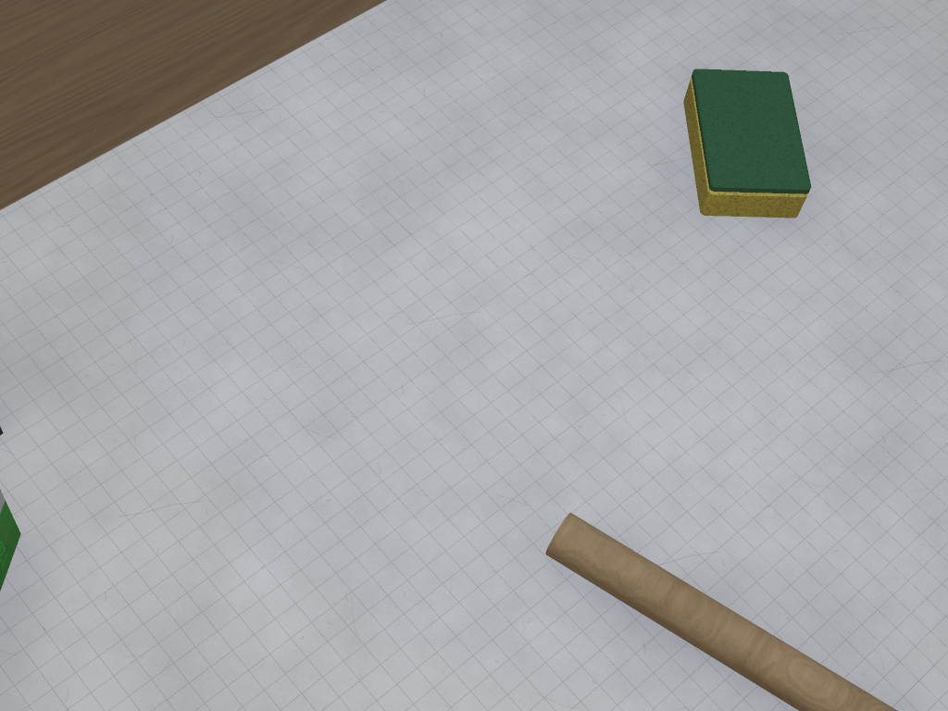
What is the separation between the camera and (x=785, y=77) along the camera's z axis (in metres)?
0.86

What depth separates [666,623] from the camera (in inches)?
26.79

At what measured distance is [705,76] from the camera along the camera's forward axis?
33.72 inches

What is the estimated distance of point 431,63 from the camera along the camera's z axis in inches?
34.77

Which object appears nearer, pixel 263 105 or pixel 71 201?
pixel 71 201

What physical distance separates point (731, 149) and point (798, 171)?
1.64 inches

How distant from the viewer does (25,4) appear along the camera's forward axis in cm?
183.8

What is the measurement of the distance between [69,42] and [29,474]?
123.8cm

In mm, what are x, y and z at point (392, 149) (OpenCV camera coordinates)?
(-50, -127, 843)

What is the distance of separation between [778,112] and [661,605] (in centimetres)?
33.5

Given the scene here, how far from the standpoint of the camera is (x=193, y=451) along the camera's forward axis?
724mm

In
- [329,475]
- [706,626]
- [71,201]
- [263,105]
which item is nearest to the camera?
[706,626]

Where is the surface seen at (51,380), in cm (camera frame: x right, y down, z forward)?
(-22.8, 1.3, 73.8)

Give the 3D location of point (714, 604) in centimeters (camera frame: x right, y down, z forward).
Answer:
(11.9, 12.3, 67.9)

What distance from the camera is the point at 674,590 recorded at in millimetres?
679

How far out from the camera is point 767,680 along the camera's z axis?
66.6 cm

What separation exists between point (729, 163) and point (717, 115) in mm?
38

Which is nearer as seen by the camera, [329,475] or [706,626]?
[706,626]

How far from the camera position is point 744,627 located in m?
0.67

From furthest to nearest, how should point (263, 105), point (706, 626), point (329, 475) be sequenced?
point (263, 105) → point (329, 475) → point (706, 626)

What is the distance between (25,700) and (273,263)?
0.28 meters

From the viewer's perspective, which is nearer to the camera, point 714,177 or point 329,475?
point 329,475

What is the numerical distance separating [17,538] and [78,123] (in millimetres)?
1156
